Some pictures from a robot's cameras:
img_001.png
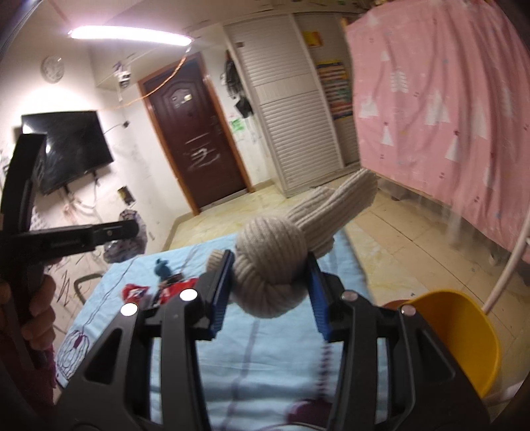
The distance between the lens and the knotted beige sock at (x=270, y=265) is 0.10 meters.
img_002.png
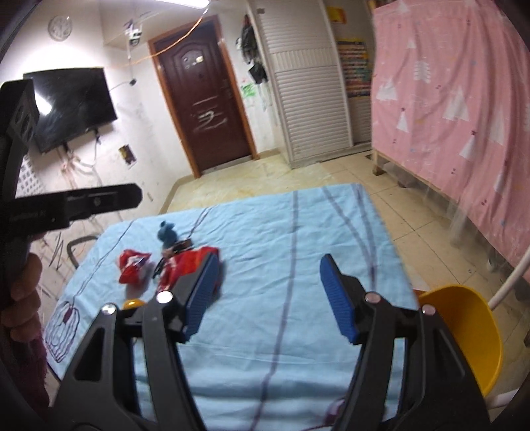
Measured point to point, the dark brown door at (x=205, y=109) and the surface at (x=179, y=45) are 0.99 meters apart.
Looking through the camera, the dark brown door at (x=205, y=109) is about 2.28 meters away.
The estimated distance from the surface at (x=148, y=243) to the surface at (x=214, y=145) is 2.44 meters.
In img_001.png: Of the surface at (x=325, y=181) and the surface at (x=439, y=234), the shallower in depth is the surface at (x=439, y=234).
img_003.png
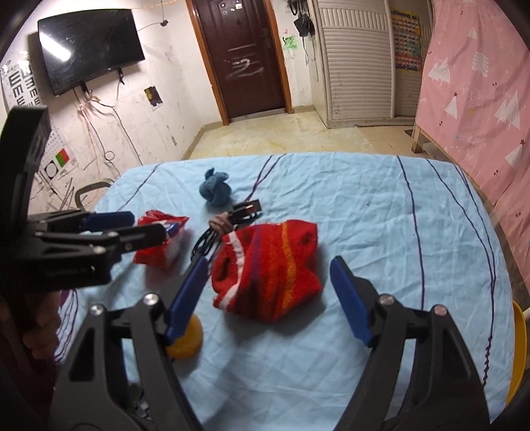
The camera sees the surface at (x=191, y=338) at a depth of 0.11 meters.
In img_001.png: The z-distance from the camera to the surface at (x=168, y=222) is 2.44 meters.
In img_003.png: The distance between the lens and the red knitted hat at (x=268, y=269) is 0.12 meters.
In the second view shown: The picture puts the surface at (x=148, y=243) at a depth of 0.31 meters.
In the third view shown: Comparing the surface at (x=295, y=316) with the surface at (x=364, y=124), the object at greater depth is the surface at (x=364, y=124).
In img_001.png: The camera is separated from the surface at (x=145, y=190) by 2.09 meters.
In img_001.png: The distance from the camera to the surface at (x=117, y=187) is 1.51 meters.
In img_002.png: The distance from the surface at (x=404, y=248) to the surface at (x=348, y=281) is 1.21 meters.
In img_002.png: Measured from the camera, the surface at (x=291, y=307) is 0.17 meters away.
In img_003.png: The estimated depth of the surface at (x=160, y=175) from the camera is 0.29 meters.
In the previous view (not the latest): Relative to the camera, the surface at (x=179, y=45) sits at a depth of 1.75 meters.
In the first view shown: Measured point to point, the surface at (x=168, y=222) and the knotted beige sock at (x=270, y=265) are 2.68 meters apart.
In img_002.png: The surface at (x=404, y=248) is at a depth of 1.00 meters.
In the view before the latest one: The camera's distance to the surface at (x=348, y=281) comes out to 0.09 meters.
